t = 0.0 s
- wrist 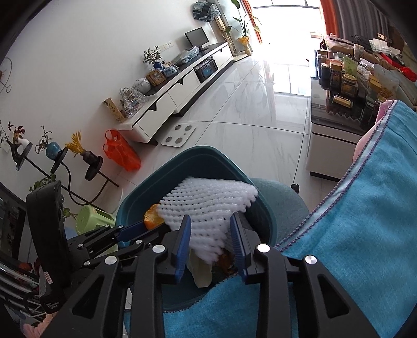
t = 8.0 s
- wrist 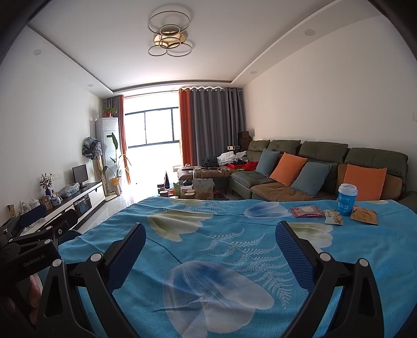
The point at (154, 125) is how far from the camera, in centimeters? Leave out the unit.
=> 375.9
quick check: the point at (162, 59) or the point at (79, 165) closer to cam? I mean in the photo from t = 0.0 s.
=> point at (79, 165)
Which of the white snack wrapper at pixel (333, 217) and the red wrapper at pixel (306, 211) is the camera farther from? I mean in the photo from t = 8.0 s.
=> red wrapper
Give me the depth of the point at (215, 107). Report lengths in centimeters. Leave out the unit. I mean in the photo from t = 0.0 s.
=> 159.7
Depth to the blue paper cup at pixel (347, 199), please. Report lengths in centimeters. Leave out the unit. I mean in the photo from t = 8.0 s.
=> 28.3
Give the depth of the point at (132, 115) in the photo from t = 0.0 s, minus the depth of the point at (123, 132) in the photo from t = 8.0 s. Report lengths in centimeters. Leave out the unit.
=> -198.7
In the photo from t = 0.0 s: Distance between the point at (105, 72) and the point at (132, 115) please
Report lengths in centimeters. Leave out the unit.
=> 63.2
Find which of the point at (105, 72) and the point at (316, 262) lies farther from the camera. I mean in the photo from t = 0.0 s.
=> point at (105, 72)
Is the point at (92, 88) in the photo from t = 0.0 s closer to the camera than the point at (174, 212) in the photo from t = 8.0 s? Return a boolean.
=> False
